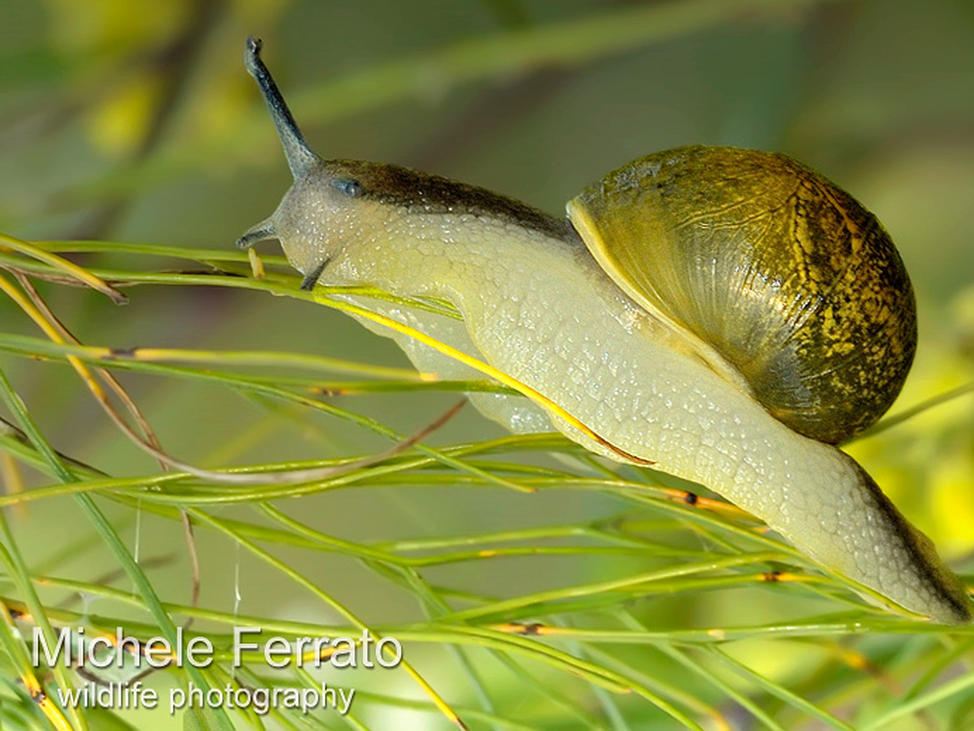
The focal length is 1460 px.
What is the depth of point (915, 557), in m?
0.091
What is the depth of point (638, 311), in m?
0.099
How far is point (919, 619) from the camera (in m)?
0.091
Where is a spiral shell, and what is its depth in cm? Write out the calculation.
Pixel: (762, 278)
Endpoints: (610, 173), (902, 379)
Apparent size = √((902 − 610)² + (379 − 173)²) = 357 px
Actual size ≈ 2.3 cm
Depth = focal length × actual size ÷ apparent size = 1460 × 2.3 ÷ 357 = 9.4 cm
